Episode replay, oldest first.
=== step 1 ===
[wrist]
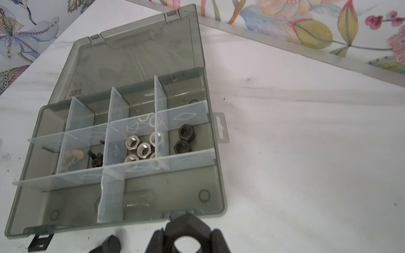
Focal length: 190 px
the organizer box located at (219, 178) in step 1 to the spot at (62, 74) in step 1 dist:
15.1 inches
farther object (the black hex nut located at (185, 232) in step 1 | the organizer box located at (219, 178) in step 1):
the organizer box
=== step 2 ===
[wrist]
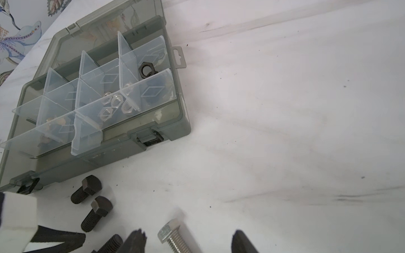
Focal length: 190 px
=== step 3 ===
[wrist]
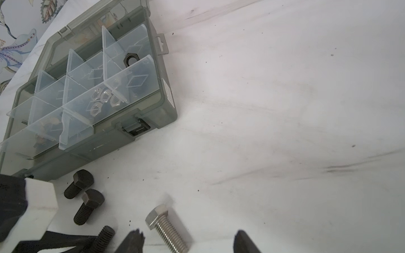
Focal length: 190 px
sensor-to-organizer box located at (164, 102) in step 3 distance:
8.4 inches
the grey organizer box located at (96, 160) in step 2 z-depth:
9.6 inches
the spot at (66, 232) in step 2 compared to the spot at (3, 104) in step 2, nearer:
the spot at (66, 232) in step 2
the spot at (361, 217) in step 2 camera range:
7.1 inches
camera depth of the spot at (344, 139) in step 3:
7.3 inches
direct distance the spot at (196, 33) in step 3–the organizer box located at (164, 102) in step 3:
6.0 inches
